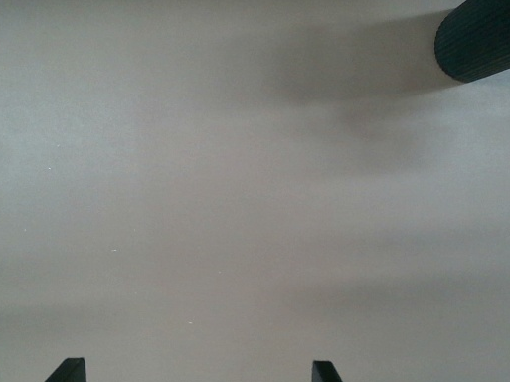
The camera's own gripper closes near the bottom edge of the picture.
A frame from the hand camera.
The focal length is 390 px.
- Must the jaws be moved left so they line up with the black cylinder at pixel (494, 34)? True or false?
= false
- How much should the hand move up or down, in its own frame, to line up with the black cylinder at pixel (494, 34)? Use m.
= up by 0.230
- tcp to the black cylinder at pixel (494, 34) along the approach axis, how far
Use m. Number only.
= 0.245
